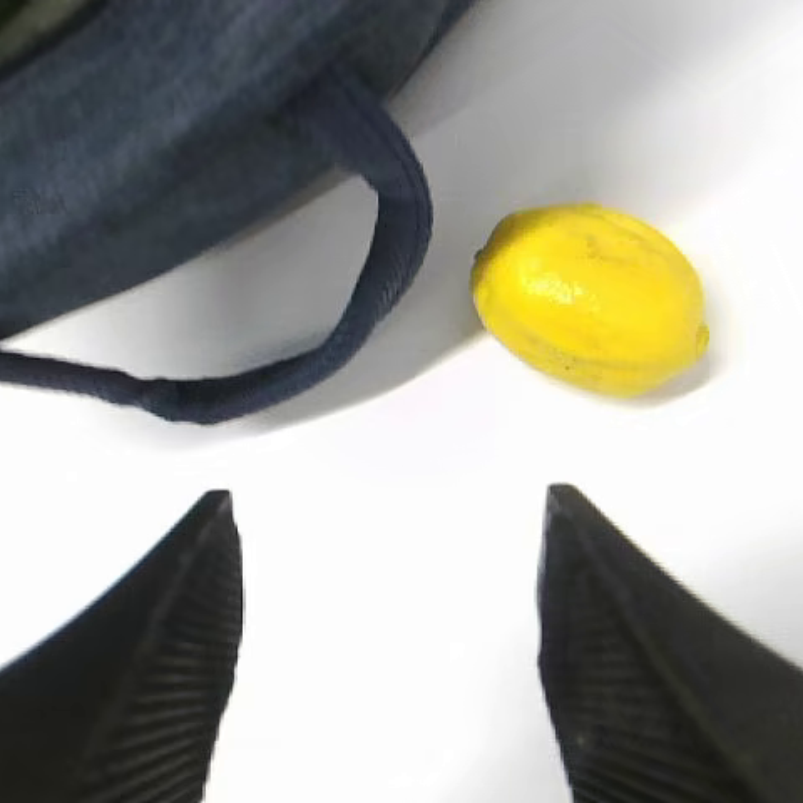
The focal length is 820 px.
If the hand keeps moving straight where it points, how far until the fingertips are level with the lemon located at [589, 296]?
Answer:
Looks like 0.138 metres.
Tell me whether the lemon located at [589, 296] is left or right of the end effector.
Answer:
Pretty sure it's right.
